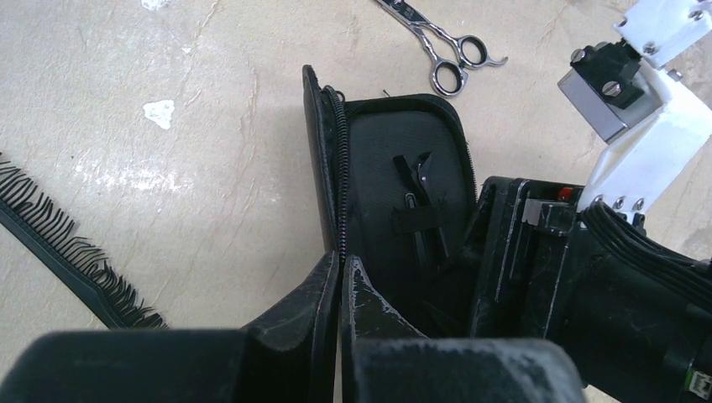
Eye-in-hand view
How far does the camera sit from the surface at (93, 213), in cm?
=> roughly 19.8 cm
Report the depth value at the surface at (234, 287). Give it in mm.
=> roughly 218 mm
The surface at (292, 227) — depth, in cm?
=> roughly 23.0 cm
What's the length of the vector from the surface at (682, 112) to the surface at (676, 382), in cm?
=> roughly 9.5 cm
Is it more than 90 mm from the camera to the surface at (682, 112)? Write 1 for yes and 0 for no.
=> 1
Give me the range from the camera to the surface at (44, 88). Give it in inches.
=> roughly 7.6 in
